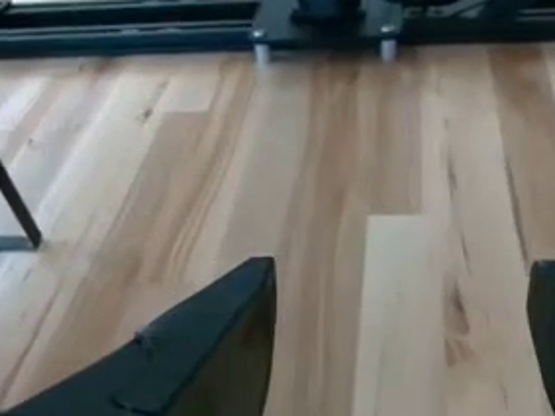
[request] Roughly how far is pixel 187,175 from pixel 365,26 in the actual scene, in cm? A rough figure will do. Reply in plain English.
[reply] The straight-line distance between pixel 187,175 and pixel 365,26 is 20 cm.
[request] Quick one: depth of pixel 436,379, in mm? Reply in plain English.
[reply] The depth of pixel 436,379 is 304 mm.
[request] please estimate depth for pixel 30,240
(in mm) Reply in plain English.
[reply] From the viewpoint of this photo, pixel 30,240 is 419 mm away.
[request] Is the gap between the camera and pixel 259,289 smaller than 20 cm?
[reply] yes
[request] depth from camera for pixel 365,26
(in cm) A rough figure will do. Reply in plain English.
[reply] Pixel 365,26 sits 52 cm from the camera.
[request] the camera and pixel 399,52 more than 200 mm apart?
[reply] yes
